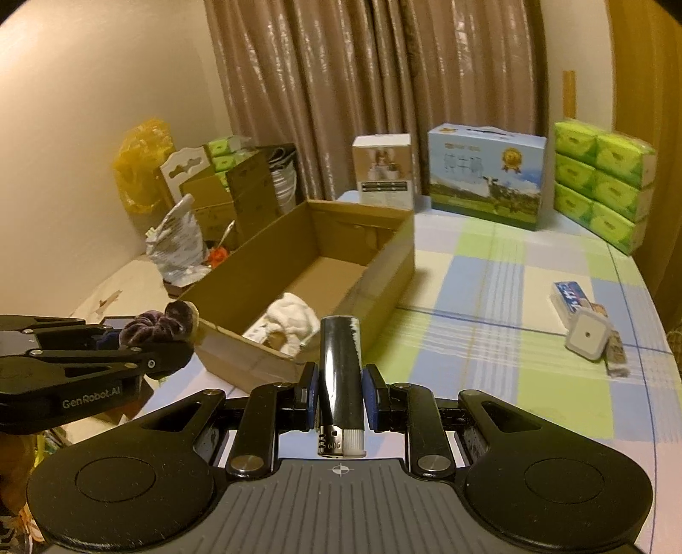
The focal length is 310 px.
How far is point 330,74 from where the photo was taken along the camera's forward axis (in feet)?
4.567

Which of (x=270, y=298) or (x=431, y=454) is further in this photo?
(x=270, y=298)

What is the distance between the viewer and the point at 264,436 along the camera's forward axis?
68 mm

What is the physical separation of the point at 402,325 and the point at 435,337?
5.6cm

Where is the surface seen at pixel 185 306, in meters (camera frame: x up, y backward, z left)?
(-0.007, -0.200, 0.104)

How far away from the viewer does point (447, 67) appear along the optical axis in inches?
45.84

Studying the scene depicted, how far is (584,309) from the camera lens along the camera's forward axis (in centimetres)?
35.7

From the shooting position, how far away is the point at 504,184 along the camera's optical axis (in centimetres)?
61.4

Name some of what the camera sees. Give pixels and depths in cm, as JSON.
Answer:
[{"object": "box", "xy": [383, 272], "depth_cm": 42.9}, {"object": "scrunchie", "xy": [157, 326], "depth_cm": 18.1}, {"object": "black lighter", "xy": [339, 375], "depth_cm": 12.8}]

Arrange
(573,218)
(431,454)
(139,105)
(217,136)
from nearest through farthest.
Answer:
(431,454), (573,218), (139,105), (217,136)

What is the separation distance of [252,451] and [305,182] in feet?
6.144

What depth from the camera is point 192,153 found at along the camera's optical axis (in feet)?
4.669

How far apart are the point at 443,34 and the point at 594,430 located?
5.254 feet

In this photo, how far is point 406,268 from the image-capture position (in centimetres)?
51.9

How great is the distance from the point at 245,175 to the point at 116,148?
797mm

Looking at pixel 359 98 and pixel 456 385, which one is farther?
pixel 359 98

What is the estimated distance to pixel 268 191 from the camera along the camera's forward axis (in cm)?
150.2

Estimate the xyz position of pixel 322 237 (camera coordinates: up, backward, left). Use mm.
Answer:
(116, -631, 32)
